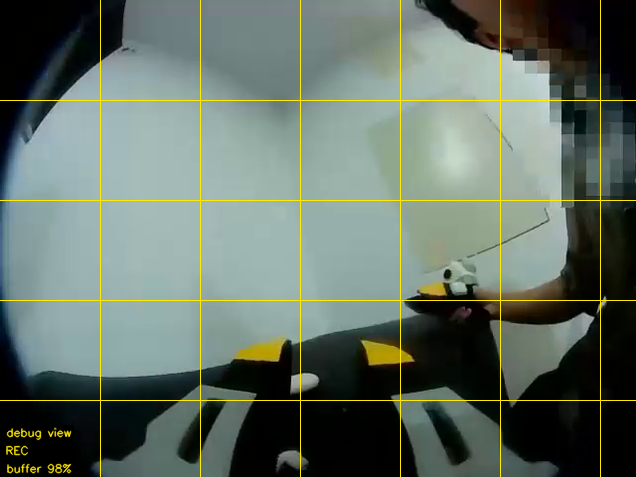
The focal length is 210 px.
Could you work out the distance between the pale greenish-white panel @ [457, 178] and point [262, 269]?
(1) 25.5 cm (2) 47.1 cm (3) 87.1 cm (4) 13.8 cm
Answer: (3)
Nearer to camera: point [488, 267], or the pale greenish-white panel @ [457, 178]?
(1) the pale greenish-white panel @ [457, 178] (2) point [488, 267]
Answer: (2)
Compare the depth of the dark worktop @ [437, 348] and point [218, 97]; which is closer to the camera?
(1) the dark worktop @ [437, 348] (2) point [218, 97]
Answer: (1)
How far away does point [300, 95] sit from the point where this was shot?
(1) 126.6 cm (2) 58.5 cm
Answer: (1)
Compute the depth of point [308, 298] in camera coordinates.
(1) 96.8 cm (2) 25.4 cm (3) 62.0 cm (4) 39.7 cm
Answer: (1)
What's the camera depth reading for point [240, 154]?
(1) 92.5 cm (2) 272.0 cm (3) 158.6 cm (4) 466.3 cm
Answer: (1)
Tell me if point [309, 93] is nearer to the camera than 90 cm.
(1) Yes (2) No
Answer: (2)
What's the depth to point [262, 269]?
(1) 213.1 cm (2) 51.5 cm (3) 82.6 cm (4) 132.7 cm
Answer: (3)
